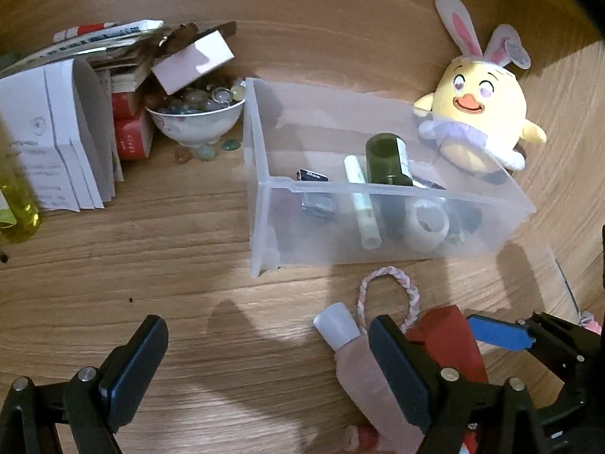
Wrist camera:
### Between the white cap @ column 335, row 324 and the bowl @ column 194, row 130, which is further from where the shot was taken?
The more distant is the bowl.

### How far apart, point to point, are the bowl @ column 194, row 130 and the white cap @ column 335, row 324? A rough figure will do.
About 8in, straight-line.

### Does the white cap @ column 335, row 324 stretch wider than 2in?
no

